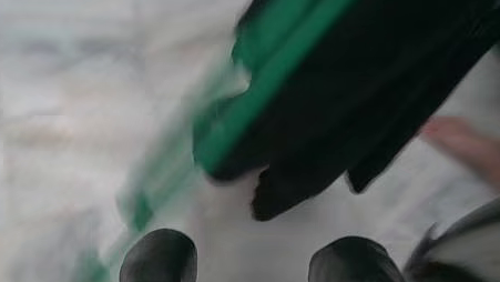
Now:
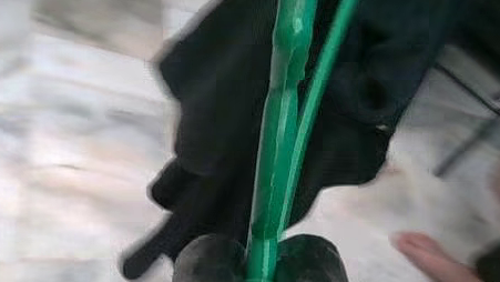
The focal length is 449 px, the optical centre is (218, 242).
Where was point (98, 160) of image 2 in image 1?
[76, 99]
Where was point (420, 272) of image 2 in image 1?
[450, 159]
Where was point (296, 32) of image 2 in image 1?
moved
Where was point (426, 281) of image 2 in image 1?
[457, 168]
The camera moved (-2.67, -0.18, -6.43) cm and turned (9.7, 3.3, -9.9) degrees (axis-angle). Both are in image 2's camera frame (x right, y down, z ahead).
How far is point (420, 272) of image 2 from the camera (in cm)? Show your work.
In image 1: (450, 159)
Lens distortion: small
Without the rotation = (450, 159) rotated by (-9.7, -3.3, 9.9) degrees = (420, 274)
Shift in y = 274 − 272 = 2 px, too small to triangulate
Depth by eye ≈ 99.3 cm
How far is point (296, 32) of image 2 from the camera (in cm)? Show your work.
In image 1: it moved, so can't triangulate
Depth by eye ≈ 8.0 cm
